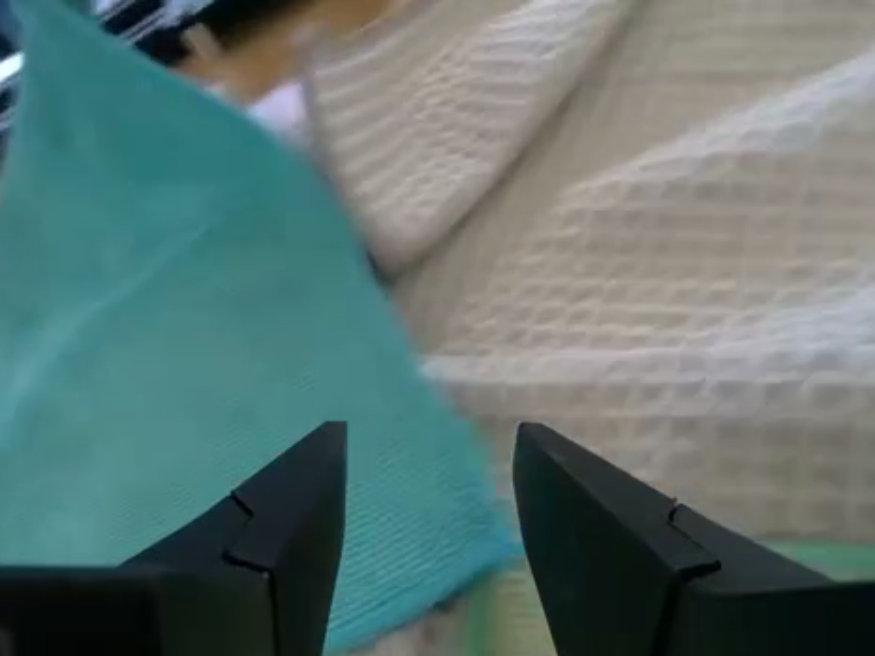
Prompt: What's the camera depth reading for the teal towel seen at (81, 376)?
Response: Roughly 21.9 cm.

Prompt: Lateral offset, tool tip to the teal towel seen at (81, 376)?
Response: Left by 11.9 cm.

